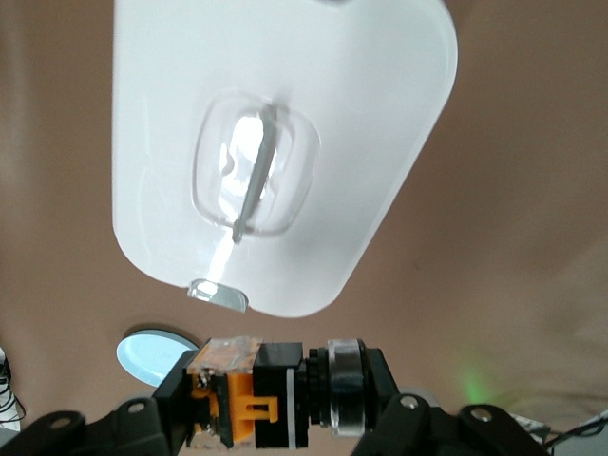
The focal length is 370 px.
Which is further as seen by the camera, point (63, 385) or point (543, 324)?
point (63, 385)

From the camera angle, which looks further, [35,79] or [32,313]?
[32,313]

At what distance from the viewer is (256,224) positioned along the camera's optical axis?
339mm

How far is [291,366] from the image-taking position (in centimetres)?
12.6

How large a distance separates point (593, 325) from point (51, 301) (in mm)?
942

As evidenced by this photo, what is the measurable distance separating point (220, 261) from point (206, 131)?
135mm

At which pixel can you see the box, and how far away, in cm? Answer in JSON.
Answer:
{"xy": [361, 114], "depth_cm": 27.1}

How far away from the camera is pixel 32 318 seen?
2.366 feet

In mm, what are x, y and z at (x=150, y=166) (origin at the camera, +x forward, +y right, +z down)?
(313, -133, -54)

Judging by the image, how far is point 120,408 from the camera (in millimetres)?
110

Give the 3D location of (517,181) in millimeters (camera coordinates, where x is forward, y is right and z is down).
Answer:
(453, 262, -59)

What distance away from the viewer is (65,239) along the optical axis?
1.922 ft

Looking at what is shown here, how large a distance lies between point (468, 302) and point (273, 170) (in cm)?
42.7

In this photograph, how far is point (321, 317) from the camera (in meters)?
0.634

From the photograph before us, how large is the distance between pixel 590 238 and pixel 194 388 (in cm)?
55.1

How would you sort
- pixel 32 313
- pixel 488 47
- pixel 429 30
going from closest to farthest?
pixel 429 30, pixel 488 47, pixel 32 313

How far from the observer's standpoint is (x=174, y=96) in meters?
0.275

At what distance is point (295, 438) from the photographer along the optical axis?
124 millimetres
